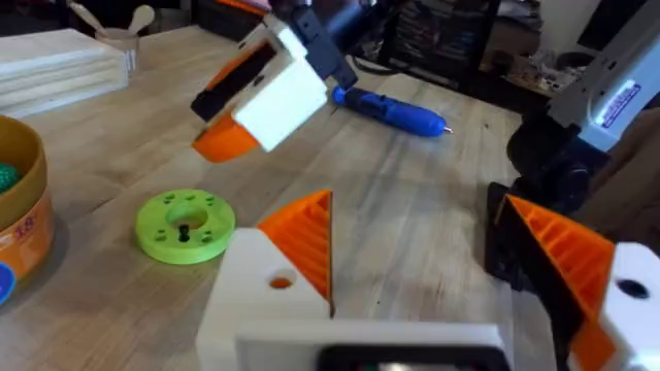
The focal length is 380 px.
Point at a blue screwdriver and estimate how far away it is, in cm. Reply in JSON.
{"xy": [392, 106], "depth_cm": 67.9}
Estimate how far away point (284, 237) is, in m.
0.135
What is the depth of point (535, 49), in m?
2.045
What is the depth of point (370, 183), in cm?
53.0
